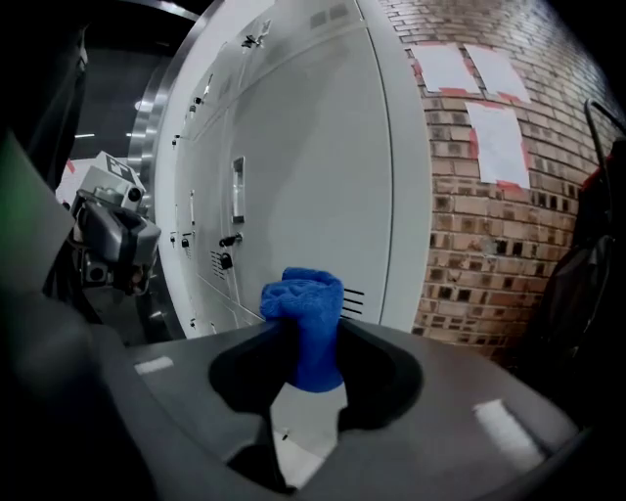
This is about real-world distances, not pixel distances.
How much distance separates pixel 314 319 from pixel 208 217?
1.127 ft

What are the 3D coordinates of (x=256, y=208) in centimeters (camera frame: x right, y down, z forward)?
(-8.1, -5.3, 19.4)

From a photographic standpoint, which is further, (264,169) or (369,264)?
(264,169)

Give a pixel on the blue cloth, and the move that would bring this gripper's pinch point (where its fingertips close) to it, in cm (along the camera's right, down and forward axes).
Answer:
(304,314), offset (0.1, -1.3, -2.4)

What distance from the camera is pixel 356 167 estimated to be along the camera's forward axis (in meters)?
0.12

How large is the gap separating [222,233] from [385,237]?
285mm

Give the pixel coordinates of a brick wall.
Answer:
[478,236]

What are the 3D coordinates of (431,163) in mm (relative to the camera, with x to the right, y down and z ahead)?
(86, -61, 84)

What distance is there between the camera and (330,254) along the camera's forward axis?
14.4cm

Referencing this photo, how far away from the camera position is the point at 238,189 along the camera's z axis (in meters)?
0.21

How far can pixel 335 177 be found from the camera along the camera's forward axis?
0.416 ft

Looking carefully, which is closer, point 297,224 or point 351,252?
point 351,252

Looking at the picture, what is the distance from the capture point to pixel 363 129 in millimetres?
105

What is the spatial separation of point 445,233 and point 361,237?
6.9cm

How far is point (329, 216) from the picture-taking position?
13.8cm

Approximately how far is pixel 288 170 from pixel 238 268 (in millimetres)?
192

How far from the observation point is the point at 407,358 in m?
0.05

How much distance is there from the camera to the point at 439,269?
101mm

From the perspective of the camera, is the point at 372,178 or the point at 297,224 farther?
the point at 297,224
